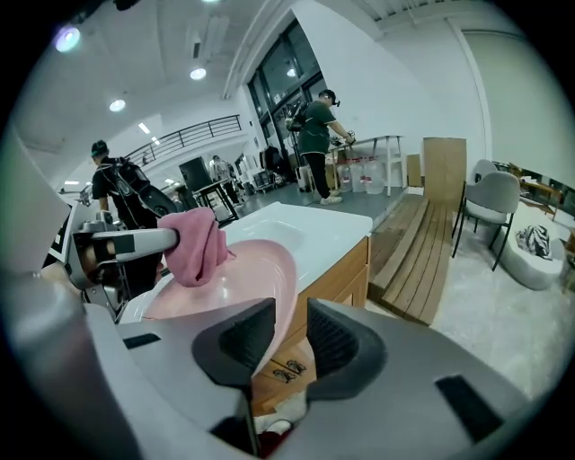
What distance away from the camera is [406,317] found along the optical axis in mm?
577

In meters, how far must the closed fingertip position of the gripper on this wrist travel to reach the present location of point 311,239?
0.19

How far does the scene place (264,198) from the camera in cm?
374.6

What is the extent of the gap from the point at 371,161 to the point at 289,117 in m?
1.27

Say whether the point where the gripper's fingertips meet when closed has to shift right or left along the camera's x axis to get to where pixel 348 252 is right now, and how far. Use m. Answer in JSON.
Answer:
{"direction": "right", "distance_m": 0.113}

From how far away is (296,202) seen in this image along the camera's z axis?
8.007 feet

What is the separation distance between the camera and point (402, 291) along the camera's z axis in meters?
0.70

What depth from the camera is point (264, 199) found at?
137.06 inches

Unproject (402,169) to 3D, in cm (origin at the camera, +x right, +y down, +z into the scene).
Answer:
(167.3, -95.2, 158.5)

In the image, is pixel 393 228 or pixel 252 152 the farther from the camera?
pixel 252 152

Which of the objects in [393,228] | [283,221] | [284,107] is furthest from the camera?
[284,107]

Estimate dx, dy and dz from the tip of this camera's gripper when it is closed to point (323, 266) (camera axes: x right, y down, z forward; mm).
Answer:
(62, 1, 110)

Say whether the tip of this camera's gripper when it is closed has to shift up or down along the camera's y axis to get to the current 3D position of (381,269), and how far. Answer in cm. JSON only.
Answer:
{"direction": "down", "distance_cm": 19.1}

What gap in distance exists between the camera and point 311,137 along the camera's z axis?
4.828 feet

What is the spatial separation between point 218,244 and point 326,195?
1861mm

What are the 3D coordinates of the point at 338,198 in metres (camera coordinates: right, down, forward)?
(0.675, -0.496, 1.841)

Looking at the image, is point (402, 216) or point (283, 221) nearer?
point (283, 221)

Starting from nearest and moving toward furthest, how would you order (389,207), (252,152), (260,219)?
(260,219)
(389,207)
(252,152)

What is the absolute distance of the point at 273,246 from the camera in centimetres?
21.5

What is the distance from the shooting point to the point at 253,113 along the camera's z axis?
4.11m

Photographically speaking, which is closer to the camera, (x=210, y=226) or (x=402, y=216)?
(x=210, y=226)

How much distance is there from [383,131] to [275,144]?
3.76 m

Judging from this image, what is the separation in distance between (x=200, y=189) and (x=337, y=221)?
93.79 inches

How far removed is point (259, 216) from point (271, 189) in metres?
4.59

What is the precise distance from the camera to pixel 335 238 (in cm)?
26.3

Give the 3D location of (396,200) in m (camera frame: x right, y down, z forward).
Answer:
(1.348, -0.412, 1.459)

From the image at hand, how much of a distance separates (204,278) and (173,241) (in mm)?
59
